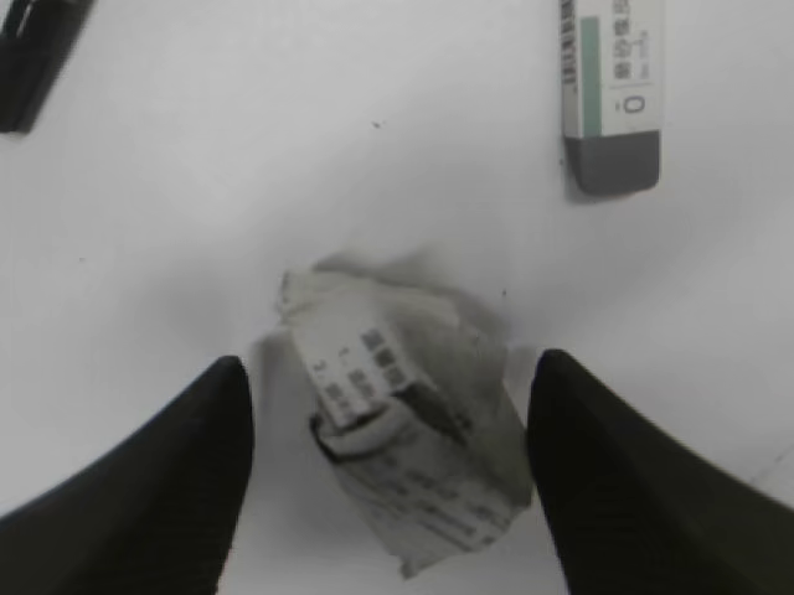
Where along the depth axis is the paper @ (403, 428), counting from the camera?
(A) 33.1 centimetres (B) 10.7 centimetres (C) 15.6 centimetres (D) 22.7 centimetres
B
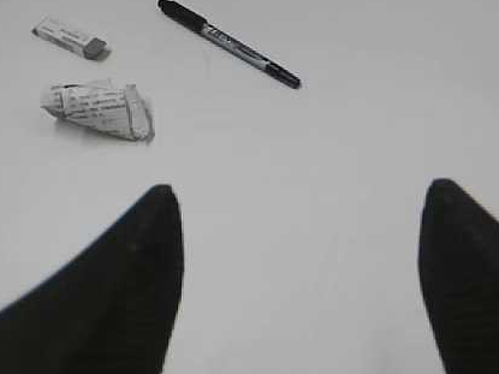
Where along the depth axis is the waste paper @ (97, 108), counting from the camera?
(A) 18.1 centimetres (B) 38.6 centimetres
B
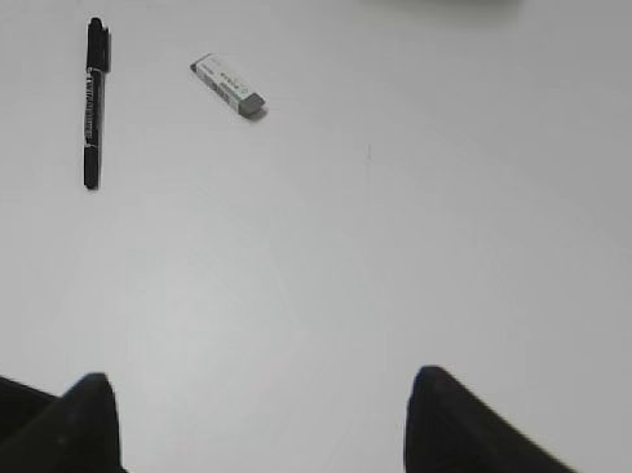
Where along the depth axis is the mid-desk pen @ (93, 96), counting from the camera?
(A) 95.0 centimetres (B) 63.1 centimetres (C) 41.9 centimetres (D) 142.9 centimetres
C
